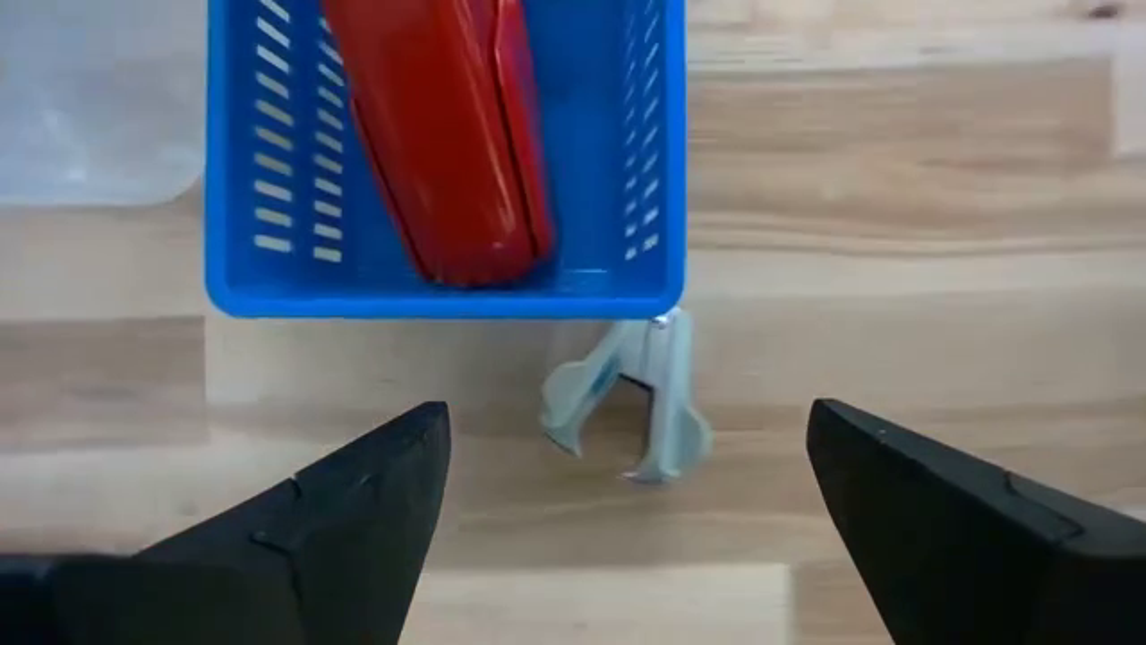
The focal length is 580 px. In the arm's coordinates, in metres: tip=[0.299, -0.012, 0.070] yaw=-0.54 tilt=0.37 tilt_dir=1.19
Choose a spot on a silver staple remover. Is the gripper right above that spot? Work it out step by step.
Silver staple remover: pixel (668, 398)
Spot straight below the gripper: (634, 381)
Offset right in the image ≈ 0.011 m
Offset up in the image ≈ -0.005 m
Image right, in the arm's axes = (cos(yaw), sin(yaw)) = (cos(-0.54), sin(-0.54)) = (0.858, -0.514)
Image up, in the arm's axes = (-sin(yaw), cos(yaw)) = (0.514, 0.858)
Move = offset right × image right + offset up × image up = 0.011 × (0.858, -0.514) + (-0.005) × (0.514, 0.858) = (0.007, -0.010) m
New position = tip + move = (0.299, -0.012) + (0.007, -0.010) = (0.306, -0.022) m
Length of the move = √(0.007² + (-0.010)²) = 0.012 m
Lined up (within 0.02 m)? 0.012 < 0.02, so yes
